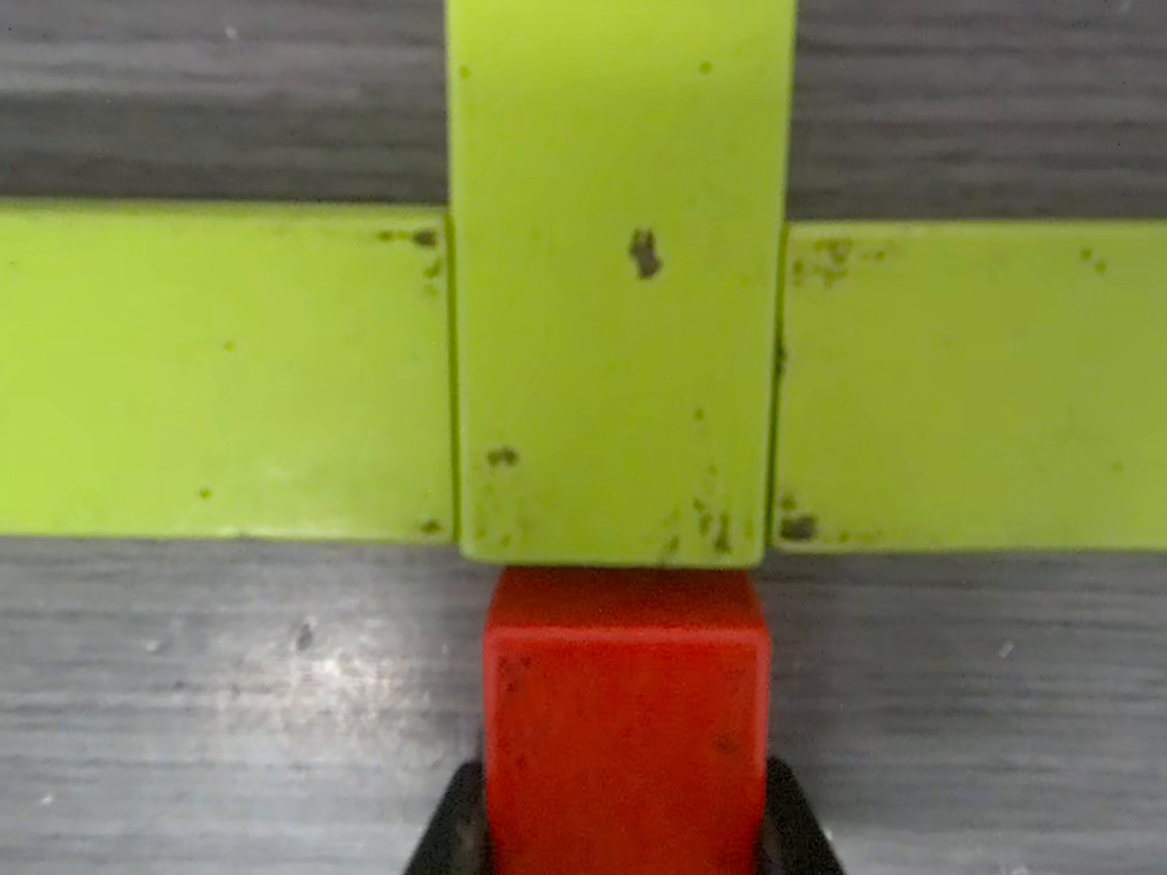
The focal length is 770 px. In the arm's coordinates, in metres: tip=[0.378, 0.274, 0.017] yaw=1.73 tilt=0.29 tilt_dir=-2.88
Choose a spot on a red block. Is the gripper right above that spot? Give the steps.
Red block: at (627, 712)
Where the gripper would land: (636, 798)
Error right in the image: about -0.001 m
Error up in the image: about 0.021 m
Image right, in the arm's axes = (cos(yaw), sin(yaw)) = (cos(1.73), sin(1.73)) = (-0.159, 0.987)
Image up, in the arm's axes = (-sin(yaw), cos(yaw)) = (-0.987, -0.159)
Move = error right * image right + error up * image up = -0.001 * (-0.159, 0.987) + 0.021 * (-0.987, -0.159) = (-0.021, -0.004) m
New position = tip + move = (0.378, 0.274) + (-0.021, -0.004) = (0.357, 0.270) m
Distance to move = sqrt((-0.021)^2 + (-0.004)^2) = 0.021 m
Lined up (within 0.02 m)? 0.021 >= 0.02, so no
